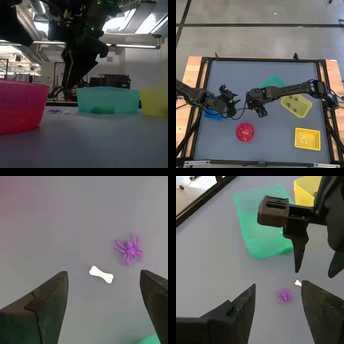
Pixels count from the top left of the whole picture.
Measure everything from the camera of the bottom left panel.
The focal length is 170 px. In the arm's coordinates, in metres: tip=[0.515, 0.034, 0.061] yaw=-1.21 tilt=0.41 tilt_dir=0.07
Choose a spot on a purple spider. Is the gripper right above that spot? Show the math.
Purple spider: pixel (129, 250)
Where the gripper would land: (90, 272)
Offset right in the picture ≈ 0.041 m
Offset up in the picture ≈ 0.023 m
Picture right, in the arm's axes = (cos(yaw), sin(yaw)) = (cos(-1.21), sin(-1.21)) = (0.353, -0.936)
Picture up, in the arm's axes = (-sin(yaw), cos(yaw)) = (0.936, 0.353)
Move = offset right × picture right + offset up × picture up = 0.041 × (0.353, -0.936) + 0.023 × (0.936, 0.353) = (0.036, -0.030) m
Goal = tip + move = (0.515, 0.034) + (0.036, -0.030) = (0.551, 0.004) m
Length of the move = √(0.036² + (-0.030)²) = 0.047 m
Lined up (within 0.02 m)? 0.047 ≥ 0.02, so no
